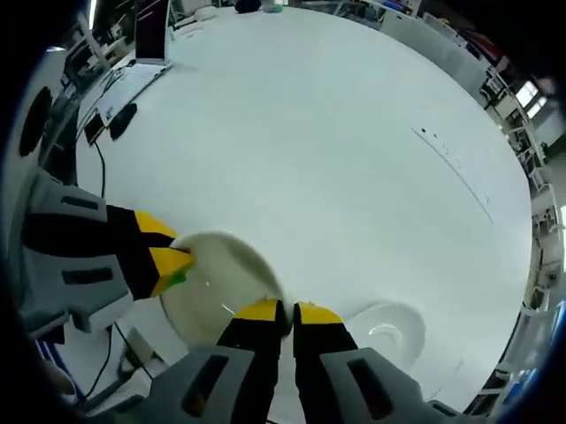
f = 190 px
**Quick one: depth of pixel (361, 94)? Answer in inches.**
It's roughly 10.2 inches from the lens.

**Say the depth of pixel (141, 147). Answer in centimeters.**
23.6 centimeters or so.

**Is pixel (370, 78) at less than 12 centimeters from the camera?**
no

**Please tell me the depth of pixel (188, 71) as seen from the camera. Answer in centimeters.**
I'd estimate 29.3 centimeters.

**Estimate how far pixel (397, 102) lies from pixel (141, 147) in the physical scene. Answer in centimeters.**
approx 47.1 centimeters

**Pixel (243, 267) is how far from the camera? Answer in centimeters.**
That's 14.4 centimeters.

